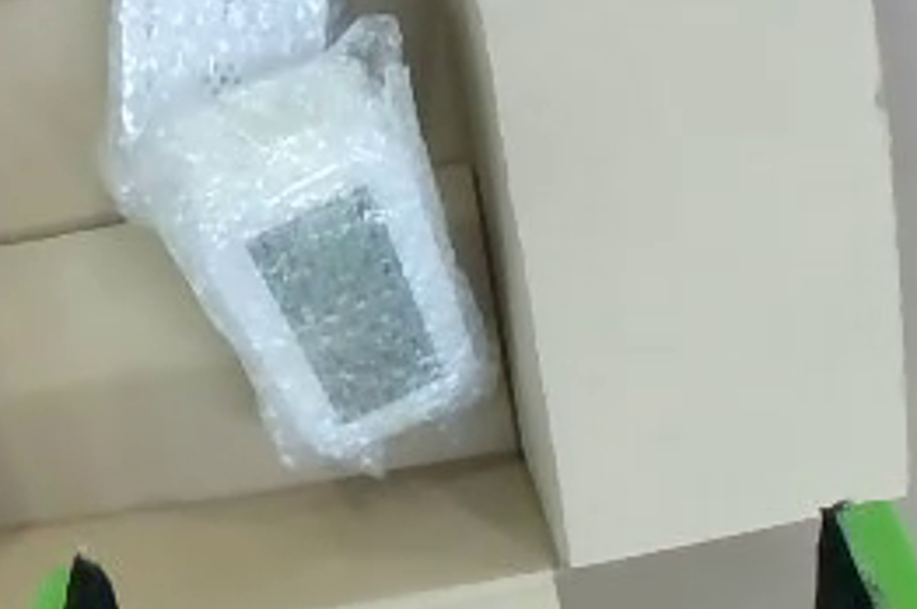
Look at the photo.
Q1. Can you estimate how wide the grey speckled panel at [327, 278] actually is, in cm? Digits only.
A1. 4.0

